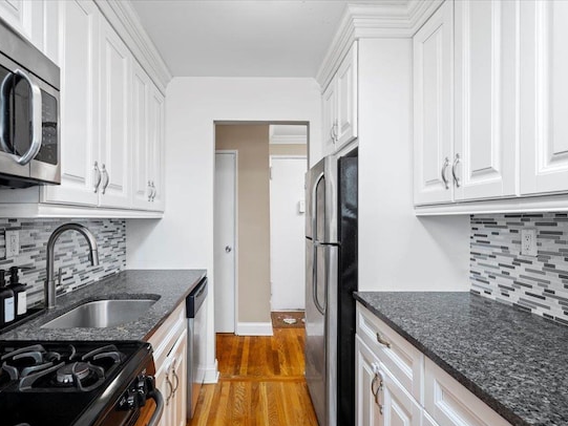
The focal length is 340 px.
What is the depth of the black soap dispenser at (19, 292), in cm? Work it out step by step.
Edge pixels: (14, 266), (23, 315)
Physical span ~ 20.1 cm
Span in the image = sqrt((23 - 14)**2 + (315 - 266)**2) = 50 px
Depth = focal length * physical span / span in the image = 340 * 20.1 / 50 = 136.7 cm
